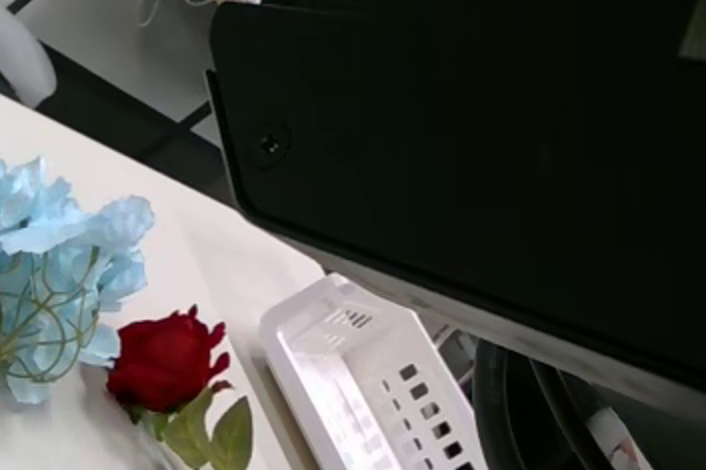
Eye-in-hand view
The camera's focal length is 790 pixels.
> which direction in depth does the red flower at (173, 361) travel to get to the white tray at (383, 419): farther from the camera or closer to it?
Farther
> Horizontal direction for moving the red flower to the white tray at (383, 419)? (left/right)
Right
> I need to know whether the red flower is narrow enough for fingers that open to 34 mm. Is it? Reply YES or NO.
NO
